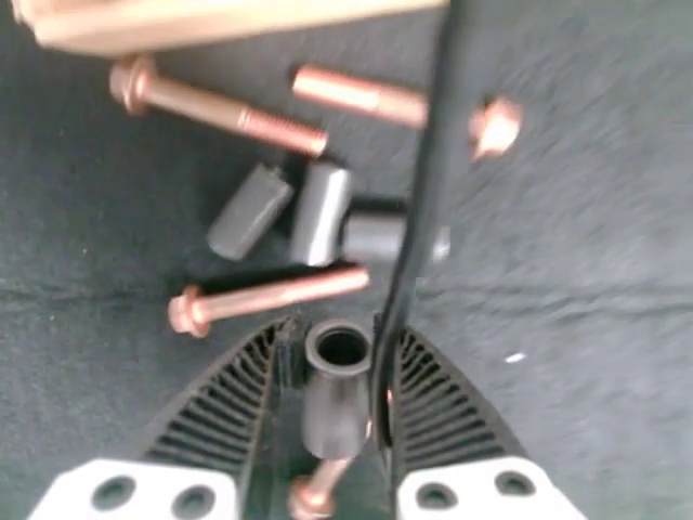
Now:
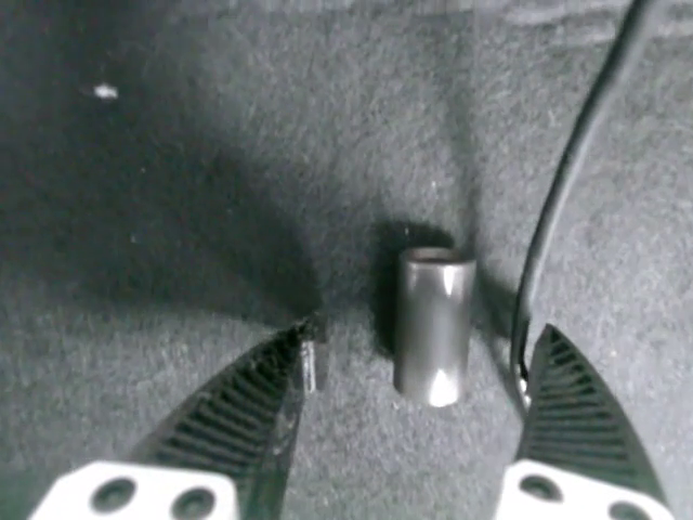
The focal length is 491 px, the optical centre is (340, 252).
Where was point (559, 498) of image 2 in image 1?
on the gripper
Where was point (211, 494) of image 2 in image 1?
on the gripper
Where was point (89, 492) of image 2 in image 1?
on the gripper
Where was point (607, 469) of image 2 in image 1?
on the gripper
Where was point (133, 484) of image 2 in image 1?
on the gripper
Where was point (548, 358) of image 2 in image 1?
on the gripper
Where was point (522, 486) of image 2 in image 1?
on the gripper
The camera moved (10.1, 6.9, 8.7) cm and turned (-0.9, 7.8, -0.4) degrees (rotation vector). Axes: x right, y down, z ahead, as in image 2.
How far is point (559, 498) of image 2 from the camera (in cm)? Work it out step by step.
Same point in image 1: it moves with the camera, so can't triangulate
Depth by eye ≈ 7.1 cm
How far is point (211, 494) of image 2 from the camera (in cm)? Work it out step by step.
Same point in image 1: it moves with the camera, so can't triangulate
Depth by eye ≈ 7.2 cm
